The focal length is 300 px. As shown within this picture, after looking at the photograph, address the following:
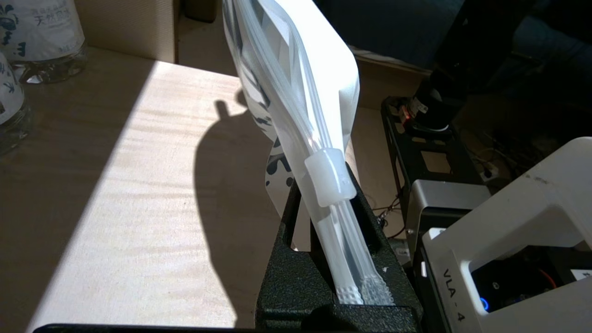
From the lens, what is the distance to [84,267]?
16.5 cm

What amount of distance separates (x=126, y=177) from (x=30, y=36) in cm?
11.5

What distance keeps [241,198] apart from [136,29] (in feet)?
0.592

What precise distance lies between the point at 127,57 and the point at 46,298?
212 mm

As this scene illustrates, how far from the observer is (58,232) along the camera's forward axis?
17.2cm

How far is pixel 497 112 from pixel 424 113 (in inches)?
57.51

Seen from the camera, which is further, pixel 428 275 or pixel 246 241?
pixel 428 275

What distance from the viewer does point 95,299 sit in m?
0.157

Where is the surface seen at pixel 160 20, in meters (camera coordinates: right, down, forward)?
(-0.118, -0.128, 0.258)

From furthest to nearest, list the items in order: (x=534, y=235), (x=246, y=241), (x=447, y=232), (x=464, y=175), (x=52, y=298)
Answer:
1. (x=464, y=175)
2. (x=447, y=232)
3. (x=534, y=235)
4. (x=246, y=241)
5. (x=52, y=298)

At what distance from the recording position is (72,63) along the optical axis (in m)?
0.235

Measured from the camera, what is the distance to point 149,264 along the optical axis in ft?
0.576

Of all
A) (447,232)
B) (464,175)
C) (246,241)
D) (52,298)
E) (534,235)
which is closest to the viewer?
(52,298)

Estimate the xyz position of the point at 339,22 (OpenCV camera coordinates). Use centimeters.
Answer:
(15.7, -56.0, 115.0)

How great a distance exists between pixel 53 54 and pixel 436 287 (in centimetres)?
46.6

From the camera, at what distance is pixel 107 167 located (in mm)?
205

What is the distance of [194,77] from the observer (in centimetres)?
28.4

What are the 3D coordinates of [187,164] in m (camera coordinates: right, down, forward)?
(-0.083, -0.003, 0.225)

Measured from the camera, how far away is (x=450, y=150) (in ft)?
1.827

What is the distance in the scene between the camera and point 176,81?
0.900ft

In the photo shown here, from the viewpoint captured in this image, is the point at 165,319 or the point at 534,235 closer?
the point at 165,319

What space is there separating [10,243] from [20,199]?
2.8cm

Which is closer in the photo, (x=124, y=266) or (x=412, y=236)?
(x=124, y=266)
